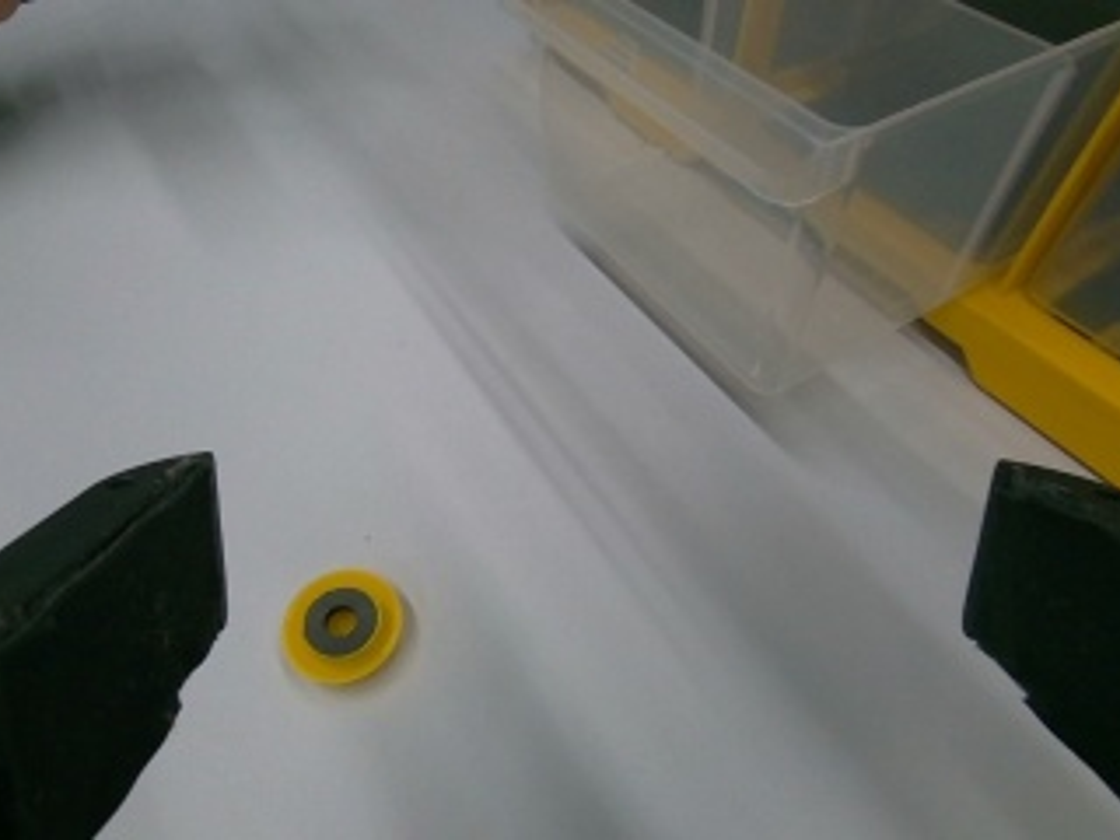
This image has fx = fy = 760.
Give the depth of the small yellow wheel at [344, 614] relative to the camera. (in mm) It's roughly 193 millimetres from the lens.
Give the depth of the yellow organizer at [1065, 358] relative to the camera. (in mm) It's roughly 211 millimetres from the lens.
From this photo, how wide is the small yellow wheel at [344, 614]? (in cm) I'd say 2.9 centimetres.
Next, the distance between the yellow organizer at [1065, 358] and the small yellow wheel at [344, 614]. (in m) Just about 0.209 metres.
